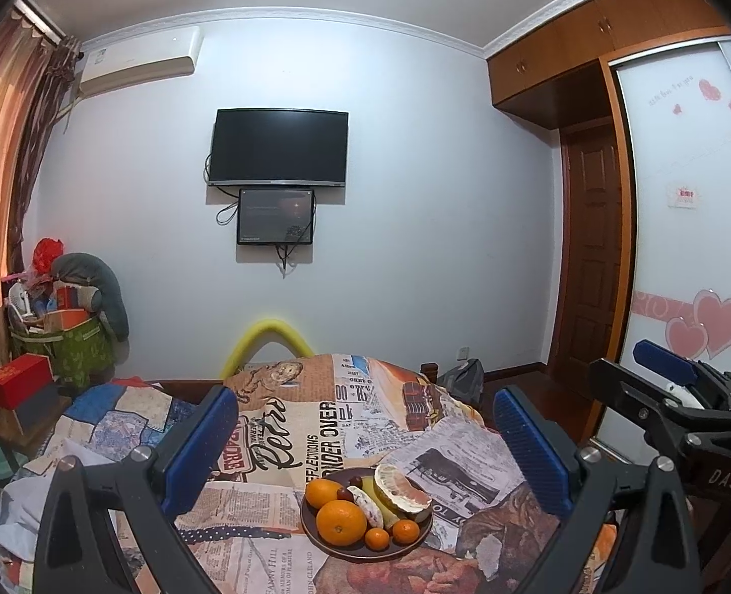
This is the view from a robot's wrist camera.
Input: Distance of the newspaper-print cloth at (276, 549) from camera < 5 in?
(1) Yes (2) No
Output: 2
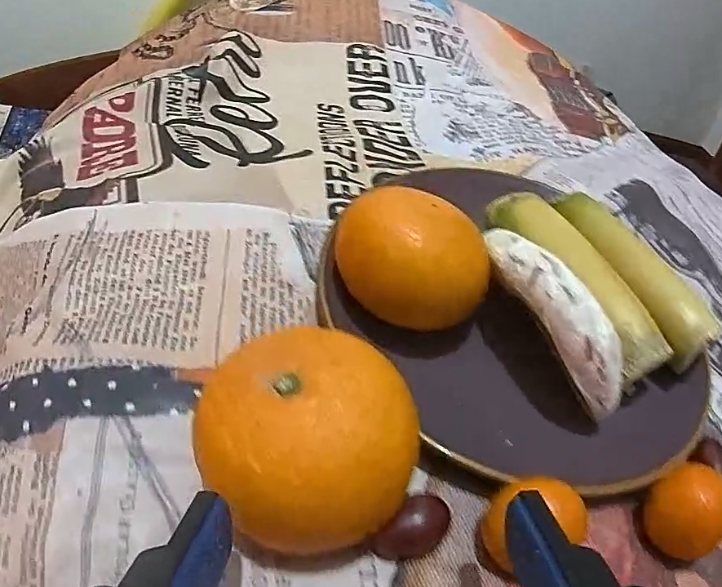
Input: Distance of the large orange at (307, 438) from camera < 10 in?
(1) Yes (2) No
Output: 1
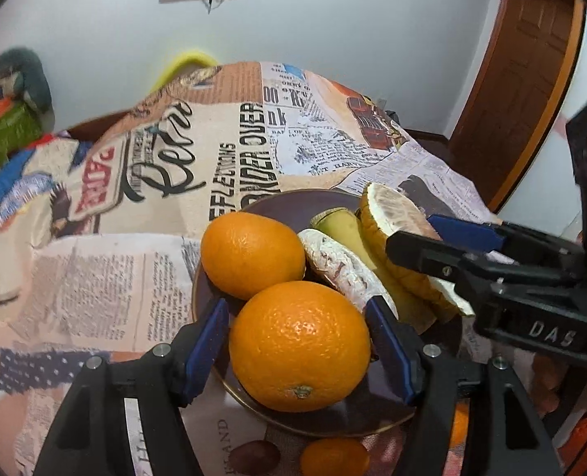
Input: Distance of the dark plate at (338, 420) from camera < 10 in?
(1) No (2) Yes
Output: 2
